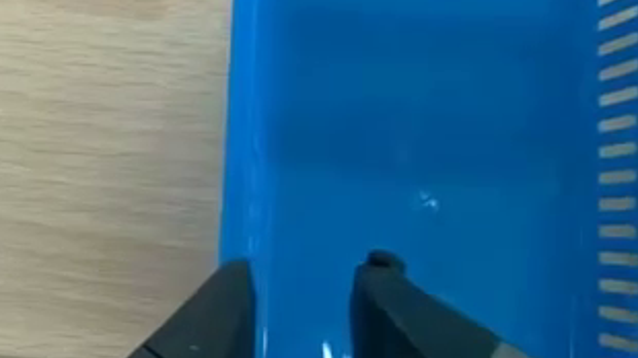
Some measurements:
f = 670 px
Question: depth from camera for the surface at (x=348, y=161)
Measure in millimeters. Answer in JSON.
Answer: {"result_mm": 184}

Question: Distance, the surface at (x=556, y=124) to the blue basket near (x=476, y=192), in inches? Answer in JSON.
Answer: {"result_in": 1.2}

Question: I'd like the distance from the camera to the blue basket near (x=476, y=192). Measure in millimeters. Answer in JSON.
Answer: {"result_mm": 191}

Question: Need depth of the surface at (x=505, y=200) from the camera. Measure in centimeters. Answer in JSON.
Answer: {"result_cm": 19.2}

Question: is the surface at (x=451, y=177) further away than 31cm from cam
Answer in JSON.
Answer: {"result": false}

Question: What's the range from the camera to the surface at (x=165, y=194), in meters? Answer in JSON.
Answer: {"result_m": 0.175}

